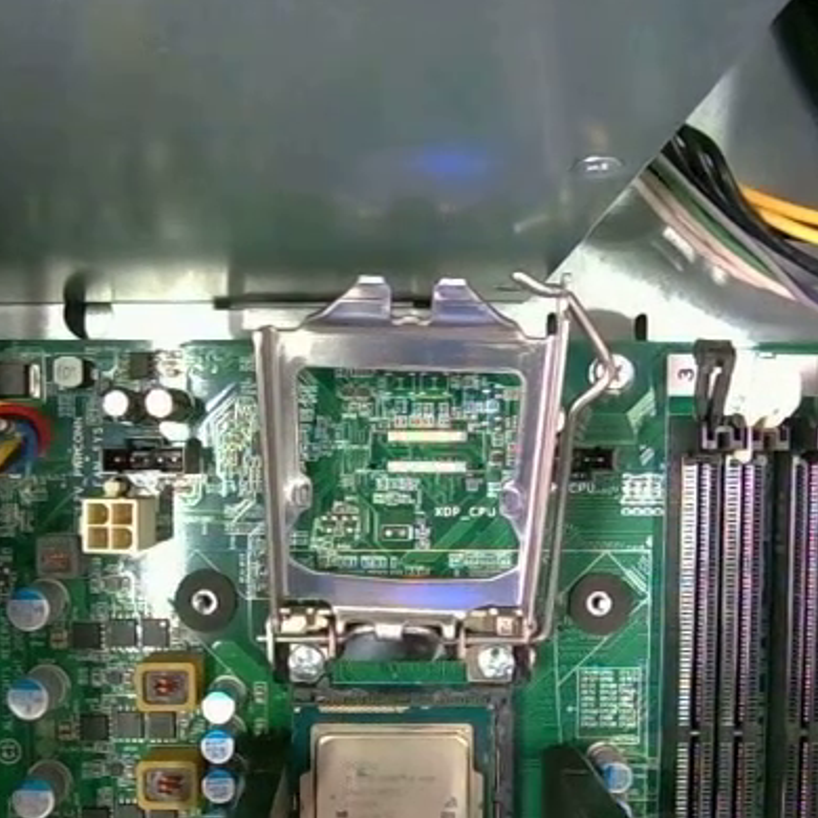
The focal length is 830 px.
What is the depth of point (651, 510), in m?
0.157
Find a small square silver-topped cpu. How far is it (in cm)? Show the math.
Pixel: (393, 793)
Endpoints: (303, 808), (481, 808)
Size in pixels = 481 − 303 = 178 px
Real size ≈ 3.3 cm
Distance from the camera = focal length × real size ÷ size in pixels = 830 × 3.3 ÷ 178 = 15.4 cm
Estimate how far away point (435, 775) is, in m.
0.153
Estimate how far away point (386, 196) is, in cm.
10.0
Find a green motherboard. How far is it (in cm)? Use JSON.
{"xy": [405, 449], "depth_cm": 15.7}
